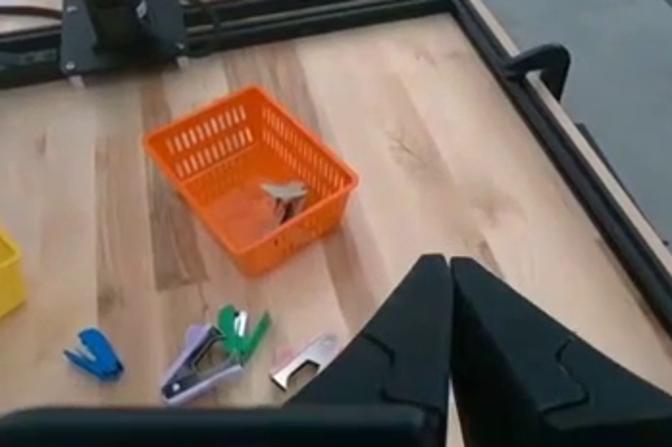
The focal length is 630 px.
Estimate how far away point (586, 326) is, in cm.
46.8
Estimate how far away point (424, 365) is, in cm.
6.7
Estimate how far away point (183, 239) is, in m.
0.51
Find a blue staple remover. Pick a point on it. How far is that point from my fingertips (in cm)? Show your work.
Where the fingertips would meet: at (450, 280), depth ≈ 10.9 cm
Blue staple remover: at (101, 363), depth ≈ 42.4 cm
Forward = object depth - fingertip depth = 42.4 - 10.9 = 31.5 cm
Right of the fingertips ≈ -20.7 cm
Down from the fingertips ≈ 11.0 cm
Straight-line distance = √(forward² + right² + down²) = √(31.5² + (-20.7)² + 11.0²) = 39.3 cm
